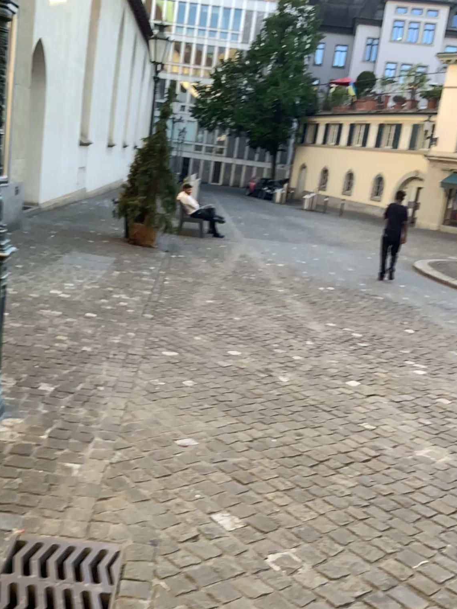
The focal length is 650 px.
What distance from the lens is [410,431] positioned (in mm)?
3893

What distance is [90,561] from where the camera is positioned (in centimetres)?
214

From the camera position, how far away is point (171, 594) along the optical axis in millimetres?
2022

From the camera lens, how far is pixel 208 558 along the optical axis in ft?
7.40

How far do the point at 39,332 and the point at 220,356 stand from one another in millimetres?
1366

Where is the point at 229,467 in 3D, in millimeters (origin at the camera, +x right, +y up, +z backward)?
(2, -761, -3024)

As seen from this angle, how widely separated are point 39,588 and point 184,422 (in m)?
1.57

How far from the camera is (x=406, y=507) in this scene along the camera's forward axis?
2907mm

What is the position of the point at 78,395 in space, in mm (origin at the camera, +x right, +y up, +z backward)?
(-849, -514, -3629)

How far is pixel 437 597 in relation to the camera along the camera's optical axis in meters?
2.27

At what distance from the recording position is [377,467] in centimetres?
329

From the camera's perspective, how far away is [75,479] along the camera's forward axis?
8.71 ft

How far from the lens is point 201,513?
256 centimetres

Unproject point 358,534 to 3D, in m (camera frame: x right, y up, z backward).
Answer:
(0.52, -0.91, -2.60)
